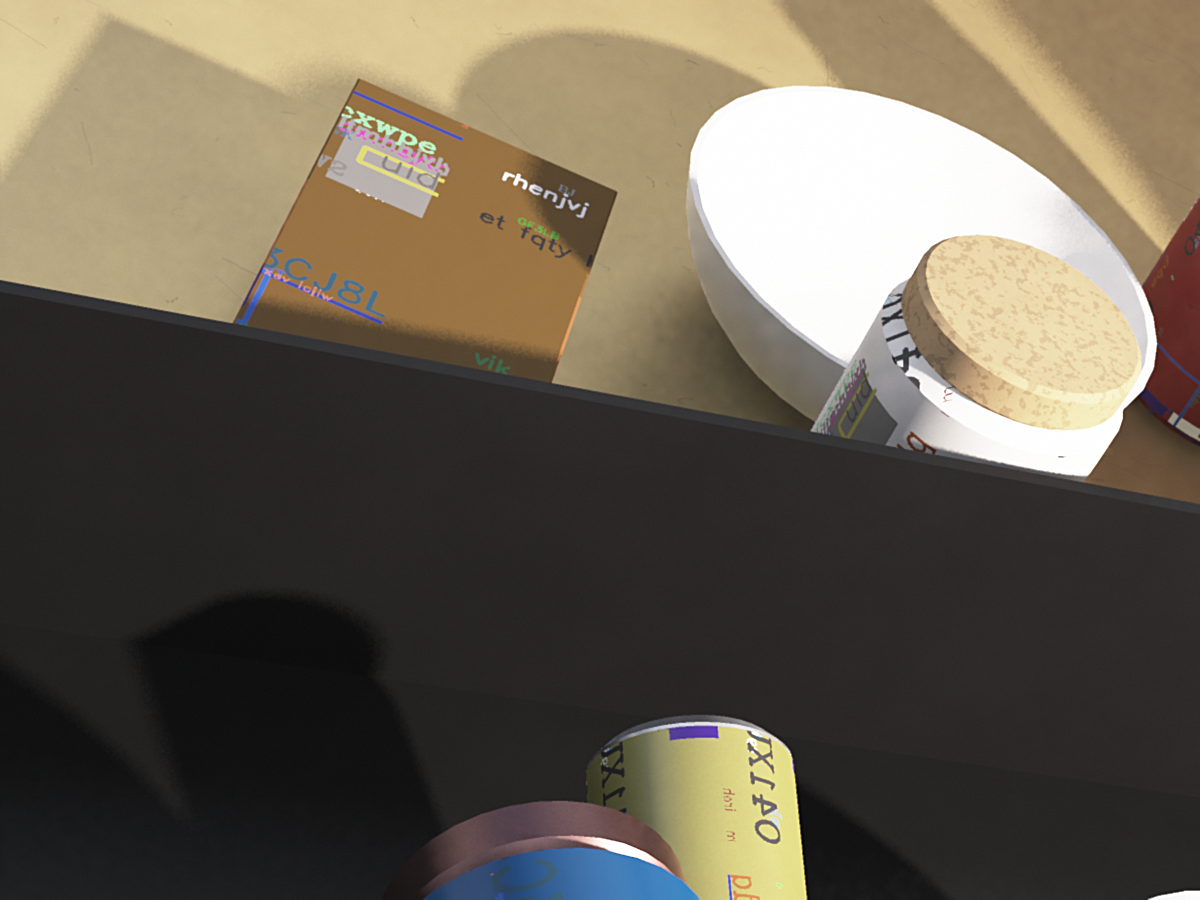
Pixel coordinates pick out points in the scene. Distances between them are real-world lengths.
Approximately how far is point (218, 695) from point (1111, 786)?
0.964ft

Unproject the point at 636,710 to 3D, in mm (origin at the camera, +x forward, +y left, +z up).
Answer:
(858, -11, -78)

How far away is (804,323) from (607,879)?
44.2 centimetres

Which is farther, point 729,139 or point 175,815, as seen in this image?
point 729,139

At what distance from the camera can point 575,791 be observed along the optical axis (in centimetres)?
82.8

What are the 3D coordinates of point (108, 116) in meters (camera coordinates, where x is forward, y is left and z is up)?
(0.982, 0.167, 0.114)

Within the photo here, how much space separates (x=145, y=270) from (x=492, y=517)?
19.6cm

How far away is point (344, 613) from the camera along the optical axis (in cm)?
81.1

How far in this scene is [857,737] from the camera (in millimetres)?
882

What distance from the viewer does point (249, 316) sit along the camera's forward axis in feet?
2.75

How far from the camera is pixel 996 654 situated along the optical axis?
0.86 metres

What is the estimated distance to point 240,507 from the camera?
0.78 m

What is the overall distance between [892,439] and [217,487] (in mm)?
203

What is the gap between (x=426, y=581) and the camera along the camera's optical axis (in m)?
0.81

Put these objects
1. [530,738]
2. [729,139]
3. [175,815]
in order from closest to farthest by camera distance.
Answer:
[175,815], [530,738], [729,139]

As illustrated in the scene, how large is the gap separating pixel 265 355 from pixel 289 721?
0.12 meters

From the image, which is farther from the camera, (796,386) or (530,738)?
(796,386)

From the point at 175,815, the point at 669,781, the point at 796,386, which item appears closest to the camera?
the point at 669,781

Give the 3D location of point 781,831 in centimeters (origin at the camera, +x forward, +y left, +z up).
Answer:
(70.9, -4.5, -9.4)

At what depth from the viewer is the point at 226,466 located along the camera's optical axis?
76.5 cm

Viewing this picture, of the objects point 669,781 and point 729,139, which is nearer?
point 669,781

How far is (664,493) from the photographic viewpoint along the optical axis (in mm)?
796

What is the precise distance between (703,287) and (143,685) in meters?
0.28
